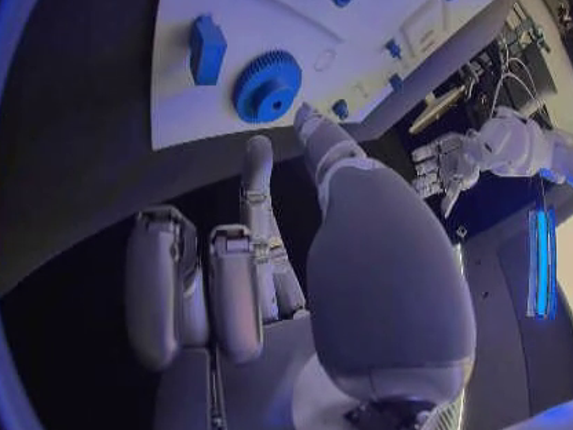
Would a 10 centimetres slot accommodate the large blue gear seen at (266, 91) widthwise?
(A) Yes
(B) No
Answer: (A)
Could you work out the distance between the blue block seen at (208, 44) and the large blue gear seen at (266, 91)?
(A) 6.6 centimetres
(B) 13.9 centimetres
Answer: (A)
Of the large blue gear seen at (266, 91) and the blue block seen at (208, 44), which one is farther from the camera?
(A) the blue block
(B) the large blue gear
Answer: (B)
